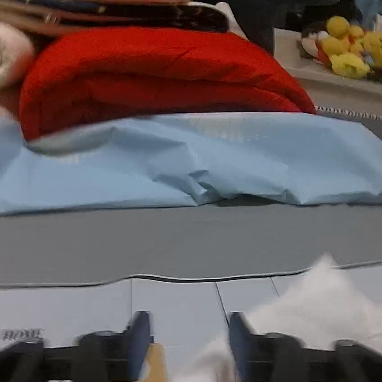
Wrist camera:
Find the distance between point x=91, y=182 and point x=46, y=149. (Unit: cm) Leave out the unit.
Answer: 12.3
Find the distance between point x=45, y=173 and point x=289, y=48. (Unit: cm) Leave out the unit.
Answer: 169.1
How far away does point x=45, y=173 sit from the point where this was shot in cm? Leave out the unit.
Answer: 65.5
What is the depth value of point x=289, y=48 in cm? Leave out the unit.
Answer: 183.6
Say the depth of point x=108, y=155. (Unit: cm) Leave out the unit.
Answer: 69.7
